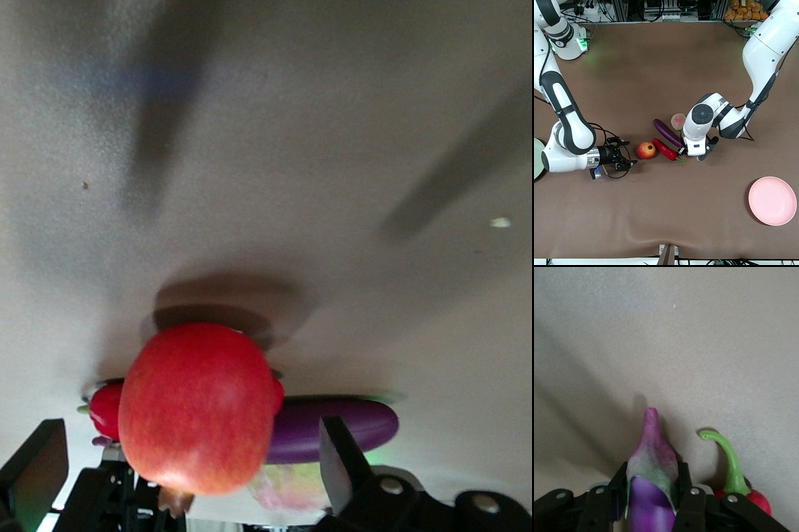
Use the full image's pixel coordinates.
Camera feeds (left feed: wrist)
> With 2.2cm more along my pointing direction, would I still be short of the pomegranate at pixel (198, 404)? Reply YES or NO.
NO.
